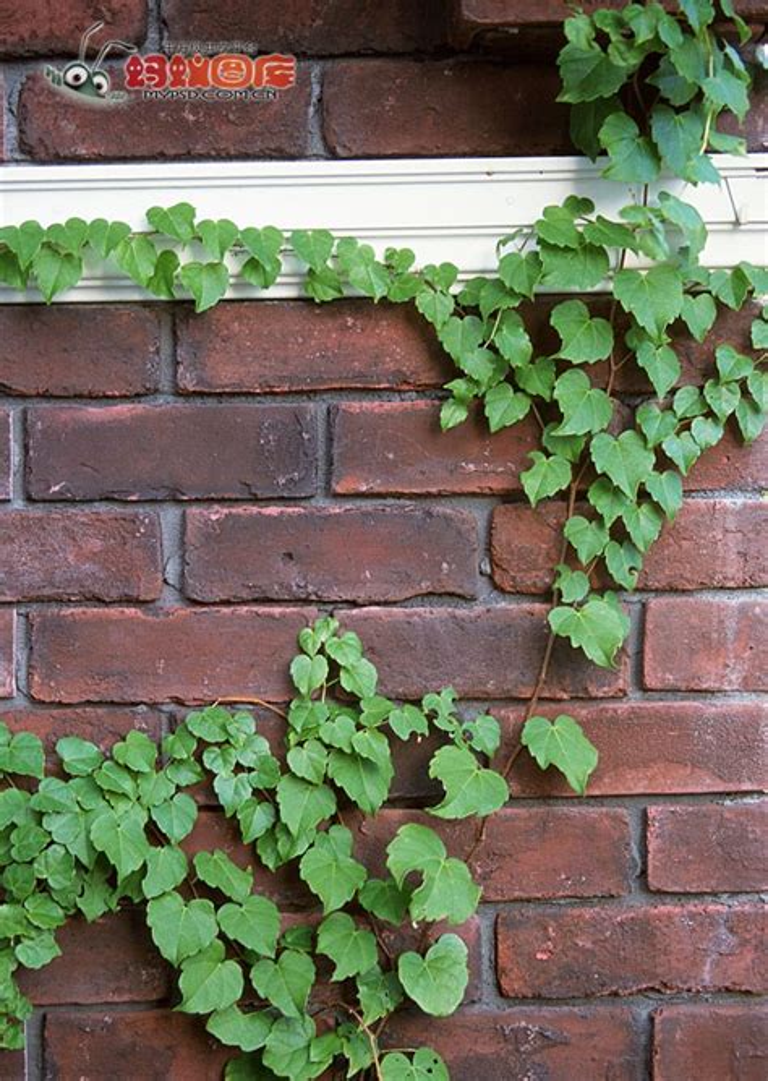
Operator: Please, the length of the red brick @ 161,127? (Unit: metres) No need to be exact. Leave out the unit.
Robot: 0.2
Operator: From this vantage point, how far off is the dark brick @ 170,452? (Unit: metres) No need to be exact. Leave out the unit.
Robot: 1.3
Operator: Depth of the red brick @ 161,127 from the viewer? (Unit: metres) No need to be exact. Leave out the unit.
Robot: 1.3
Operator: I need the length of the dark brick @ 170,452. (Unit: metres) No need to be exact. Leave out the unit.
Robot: 0.2
